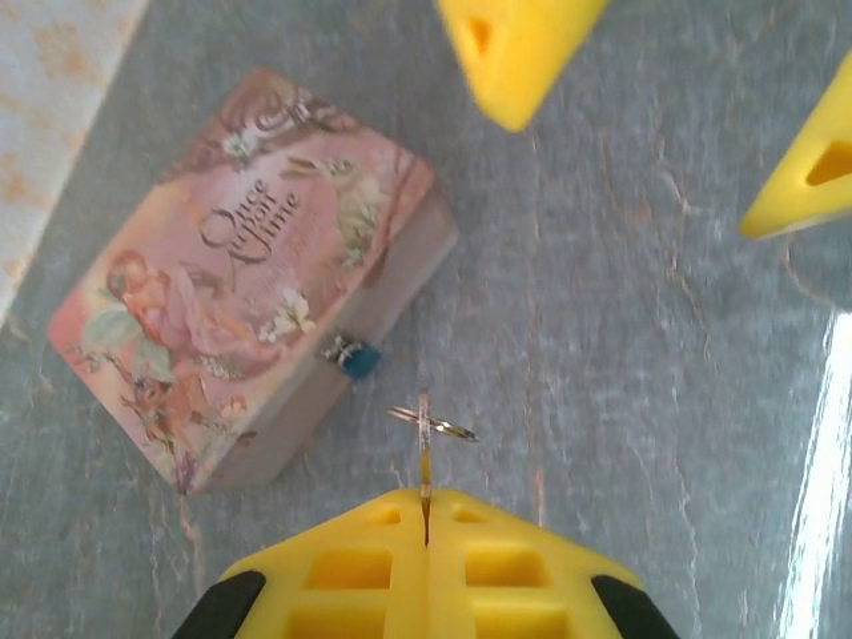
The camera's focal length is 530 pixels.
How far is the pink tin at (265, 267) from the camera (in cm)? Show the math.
Actual span ~ 24.2 cm
Edge pixels: (130, 439), (373, 132)
Span in the image = sqrt((373 - 130)**2 + (439 - 132)**2) = 392 px
Depth = focal length * actual span / span in the image = 530 * 24.2 / 392 = 32.7 cm
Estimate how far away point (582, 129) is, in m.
0.38
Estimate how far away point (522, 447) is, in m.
0.34
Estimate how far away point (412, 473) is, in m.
0.35
